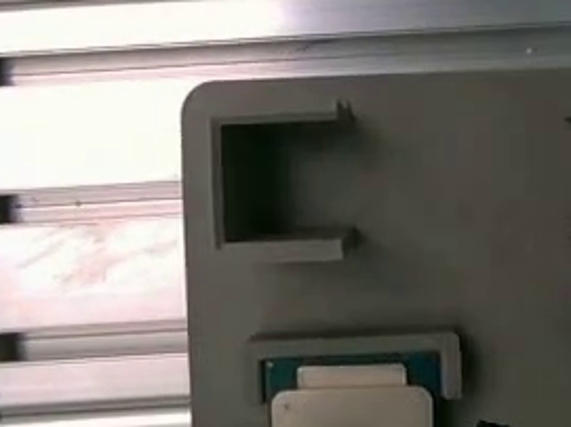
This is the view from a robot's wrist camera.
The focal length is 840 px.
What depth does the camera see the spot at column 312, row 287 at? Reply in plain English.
As far as I can tell, the spot at column 312, row 287 is 0.240 m from the camera.
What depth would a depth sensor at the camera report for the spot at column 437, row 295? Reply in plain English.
The depth of the spot at column 437, row 295 is 0.235 m.
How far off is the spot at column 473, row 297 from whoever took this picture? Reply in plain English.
The photo places the spot at column 473, row 297 at a depth of 0.234 m.
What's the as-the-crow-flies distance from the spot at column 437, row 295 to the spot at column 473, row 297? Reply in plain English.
Going straight from the spot at column 437, row 295 to the spot at column 473, row 297 covers 0.010 m.
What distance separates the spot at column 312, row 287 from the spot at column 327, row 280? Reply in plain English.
The spot at column 327, row 280 lies at a distance from the spot at column 312, row 287 of about 0.005 m.
